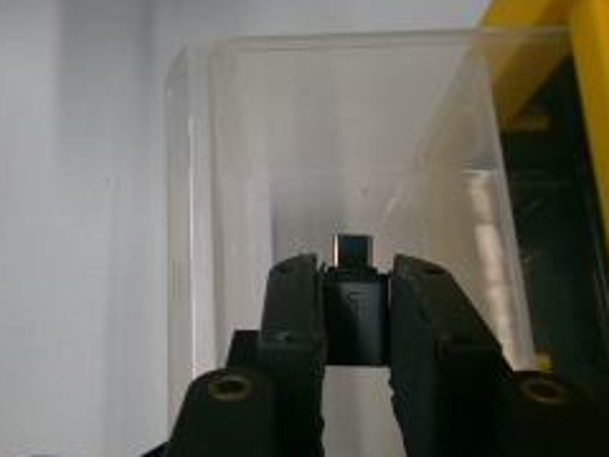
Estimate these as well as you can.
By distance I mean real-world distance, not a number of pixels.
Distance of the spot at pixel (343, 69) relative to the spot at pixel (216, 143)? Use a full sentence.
From the spot at pixel (216, 143) to the spot at pixel (343, 69) it is 0.042 m.
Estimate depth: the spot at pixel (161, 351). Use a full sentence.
In this image, the depth of the spot at pixel (161, 351) is roughly 0.215 m.
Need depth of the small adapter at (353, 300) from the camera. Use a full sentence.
The distance from the camera to the small adapter at (353, 300) comes out to 0.096 m.
